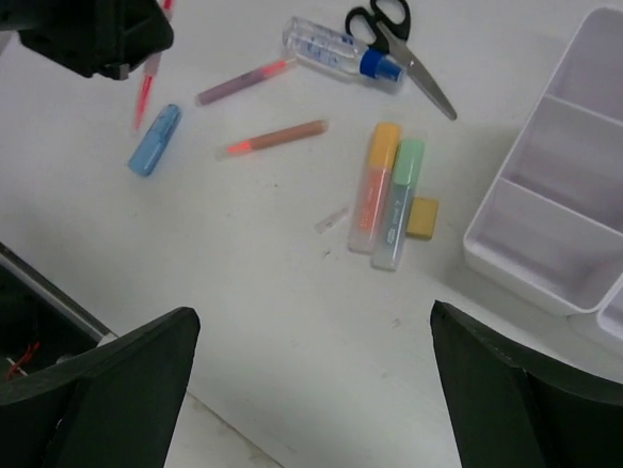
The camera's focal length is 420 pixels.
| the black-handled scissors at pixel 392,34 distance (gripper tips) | 0.358 m. |
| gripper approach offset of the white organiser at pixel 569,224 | 0.113 m. |
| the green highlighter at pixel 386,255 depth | 0.368 m. |
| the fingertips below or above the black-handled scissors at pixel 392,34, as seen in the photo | Below. |
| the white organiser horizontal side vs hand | Right. |
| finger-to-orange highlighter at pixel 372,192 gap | 0.241 m. |
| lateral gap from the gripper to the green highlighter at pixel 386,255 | Right: 0.057 m. |
